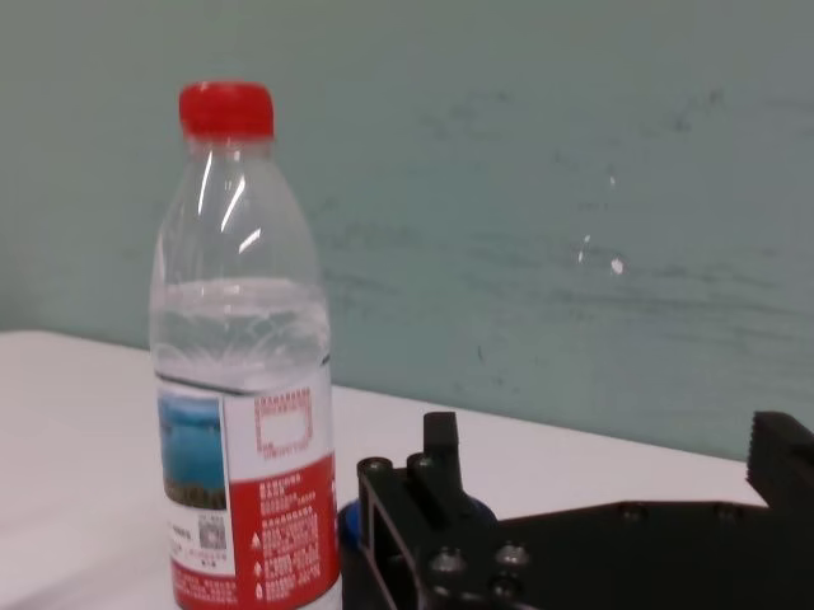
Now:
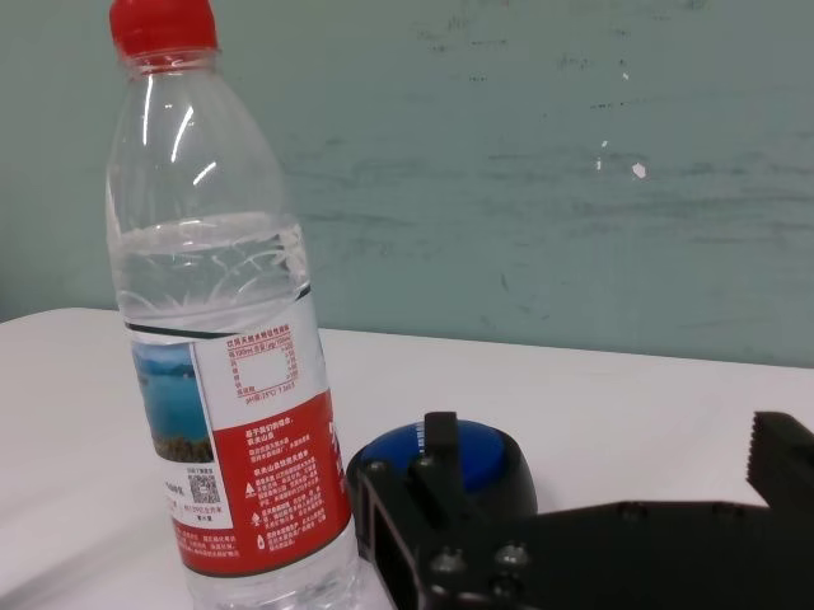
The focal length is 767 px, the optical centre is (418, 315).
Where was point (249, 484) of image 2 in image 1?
[256, 535]
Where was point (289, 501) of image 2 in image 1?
[290, 554]
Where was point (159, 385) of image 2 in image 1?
[183, 434]
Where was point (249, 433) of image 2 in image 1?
[263, 487]
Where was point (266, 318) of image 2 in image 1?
[290, 381]
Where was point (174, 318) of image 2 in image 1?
[207, 374]
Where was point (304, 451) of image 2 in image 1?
[309, 508]
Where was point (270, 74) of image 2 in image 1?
[275, 134]
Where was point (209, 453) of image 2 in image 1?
[222, 501]
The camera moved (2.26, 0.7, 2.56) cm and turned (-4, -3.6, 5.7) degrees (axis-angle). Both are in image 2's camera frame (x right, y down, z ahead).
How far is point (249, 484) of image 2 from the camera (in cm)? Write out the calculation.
In image 1: (256, 535)
Lens distortion: small
Without the rotation = (256, 535) rotated by (4, 3.6, -5.7) degrees = (327, 488)
Disparity in x = 327 - 249 = 78 px
Pixels from centre = 327 - 418 = -91 px
Depth = (focal length * move right - pixels from centre * move ahead) / disparity = (767 * 2.26 - (-91) * 2.56) / 78 = (1733.42 - (-232.96)) / 78 = 1966.38 / 78 = 25.2 cm
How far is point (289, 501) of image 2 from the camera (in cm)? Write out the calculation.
In image 1: (290, 554)
Lens distortion: small
Without the rotation = (290, 554) rotated by (4, 3.6, -5.7) degrees = (362, 504)
Disparity in x = 362 - 289 = 73 px
Pixels from centre = 362 - 418 = -56 px
Depth = (focal length * move right - pixels from centre * move ahead) / disparity = (767 * 2.26 - (-56) * 2.56) / 73 = (1733.42 - (-143.36)) / 73 = 1876.78 / 73 = 25.7 cm
